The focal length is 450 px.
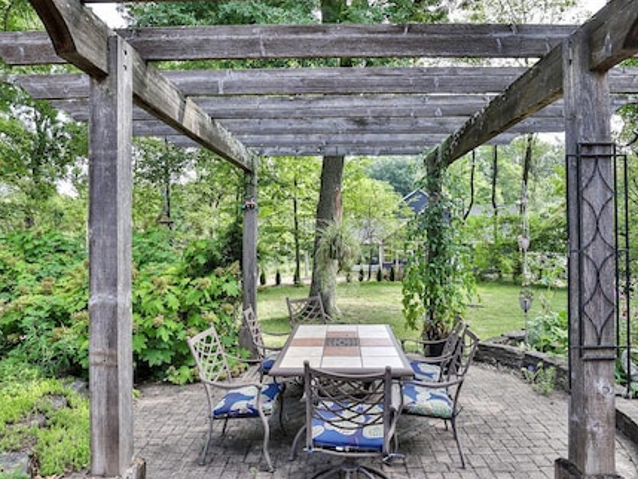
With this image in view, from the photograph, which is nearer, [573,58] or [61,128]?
[573,58]

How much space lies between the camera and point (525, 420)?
3.63 metres

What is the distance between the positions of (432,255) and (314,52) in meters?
3.41

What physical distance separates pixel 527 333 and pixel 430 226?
65.5 inches

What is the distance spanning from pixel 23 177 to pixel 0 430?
9.25 metres

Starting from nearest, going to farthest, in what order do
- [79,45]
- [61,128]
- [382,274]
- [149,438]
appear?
[79,45] → [149,438] → [61,128] → [382,274]

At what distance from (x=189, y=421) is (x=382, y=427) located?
6.24 ft

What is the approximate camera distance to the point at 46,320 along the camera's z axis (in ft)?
15.1

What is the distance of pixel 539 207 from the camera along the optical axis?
2084cm

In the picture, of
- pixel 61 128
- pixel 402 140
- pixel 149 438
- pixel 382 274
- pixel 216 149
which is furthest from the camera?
pixel 382 274

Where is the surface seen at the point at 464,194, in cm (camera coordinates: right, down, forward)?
(185, -58, 563)

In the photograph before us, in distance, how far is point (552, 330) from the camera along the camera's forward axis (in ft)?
16.8

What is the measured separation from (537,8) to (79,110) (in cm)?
1005

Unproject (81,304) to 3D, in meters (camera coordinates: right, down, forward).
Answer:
(-2.37, 0.64, 4.62)

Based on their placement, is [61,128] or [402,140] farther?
[61,128]

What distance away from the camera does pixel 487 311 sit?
8.60 meters

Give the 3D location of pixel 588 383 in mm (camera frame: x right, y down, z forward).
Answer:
(1190, 632, 1953)

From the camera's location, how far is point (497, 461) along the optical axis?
295 cm

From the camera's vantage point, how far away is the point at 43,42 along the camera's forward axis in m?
2.42

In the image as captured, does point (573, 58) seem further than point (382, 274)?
No

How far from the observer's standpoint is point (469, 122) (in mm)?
4142

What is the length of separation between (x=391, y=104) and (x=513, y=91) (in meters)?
1.09

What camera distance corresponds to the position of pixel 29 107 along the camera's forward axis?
10975mm
